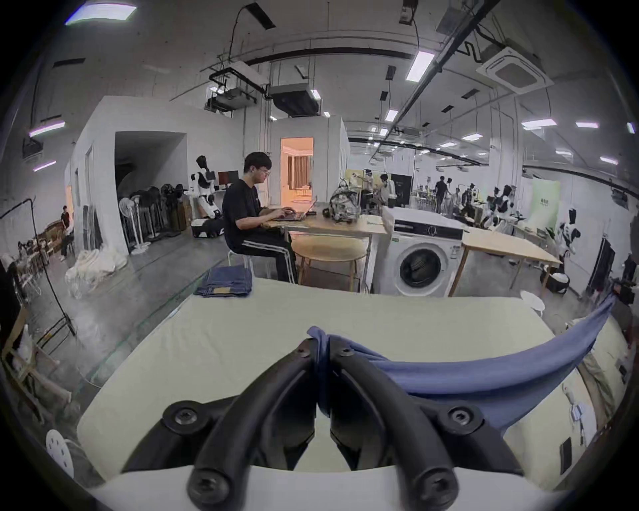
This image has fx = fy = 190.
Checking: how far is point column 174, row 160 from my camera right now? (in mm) About 3422 mm.
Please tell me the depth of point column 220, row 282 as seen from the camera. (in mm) 847 mm from the camera.
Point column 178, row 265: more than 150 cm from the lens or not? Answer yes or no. yes
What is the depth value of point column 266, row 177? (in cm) Looks like 144.3 cm.
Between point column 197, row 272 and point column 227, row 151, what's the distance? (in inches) Straight line: 168.0 in.
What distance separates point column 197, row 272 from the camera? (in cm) Its depth is about 218.8 cm.
